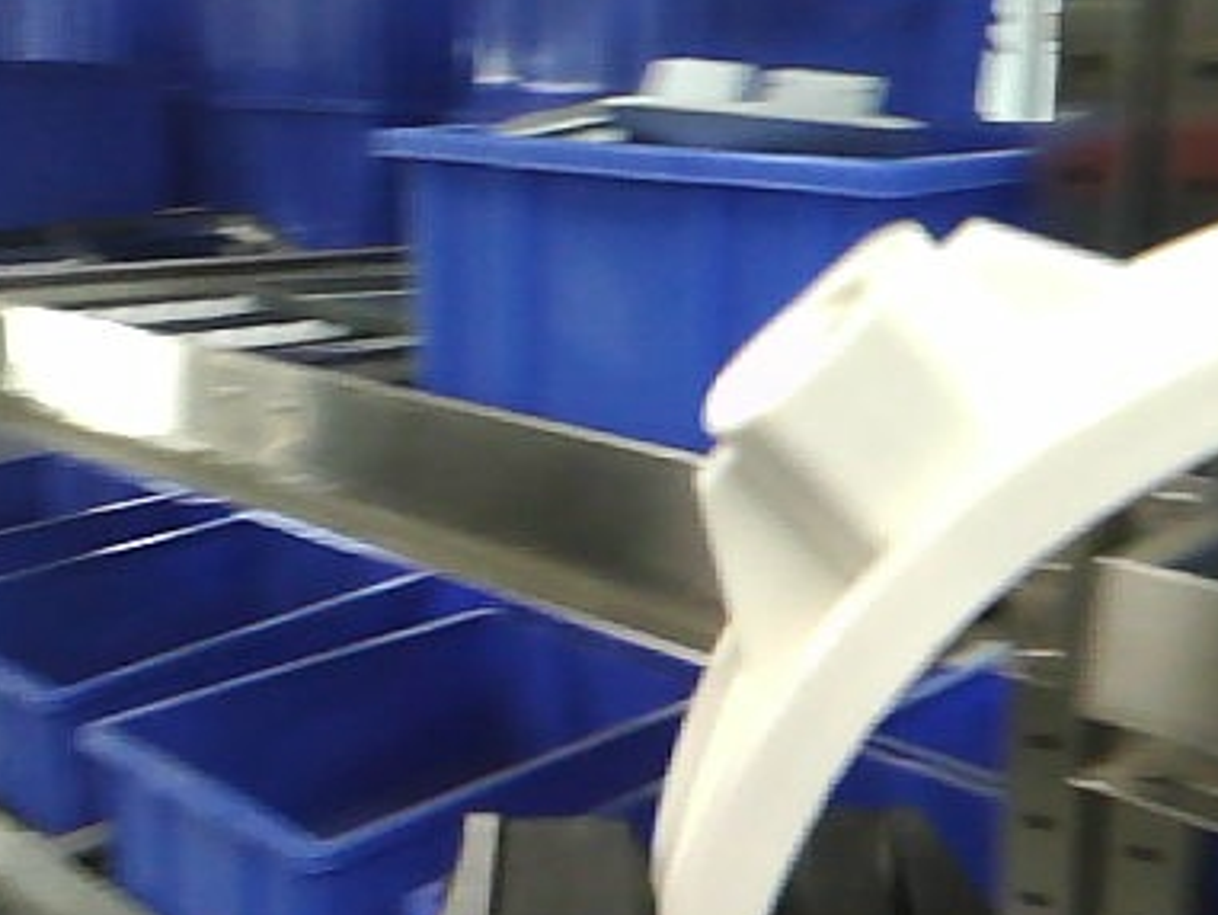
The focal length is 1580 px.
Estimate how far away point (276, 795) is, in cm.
157.1
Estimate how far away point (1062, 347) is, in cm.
9.1
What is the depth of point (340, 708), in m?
1.623
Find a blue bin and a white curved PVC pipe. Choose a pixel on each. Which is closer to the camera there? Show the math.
Blue bin: pixel (596, 276), depth ≈ 87.5 cm
White curved PVC pipe: pixel (963, 398), depth ≈ 8.9 cm
Compare the depths: 8.9 < 87.5
Closer to the camera: white curved PVC pipe
